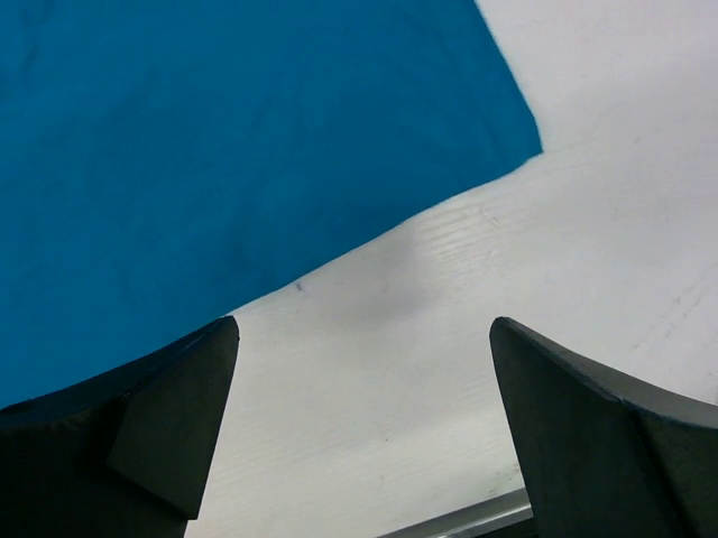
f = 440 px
Which sits further from the lens, the spot at pixel (0, 205) or the spot at pixel (74, 404)?
spot at pixel (0, 205)
Please report the distance between the lens and the spot at pixel (671, 427). Use cm. Just the number.
6.2
how far is it the spot at pixel (74, 404) to the spot at pixel (380, 359)
Use cm. Just the number.
16.6
From where this photo was taken, how far away is the spot at pixel (380, 359)? Use cm. Just the number.
23.1
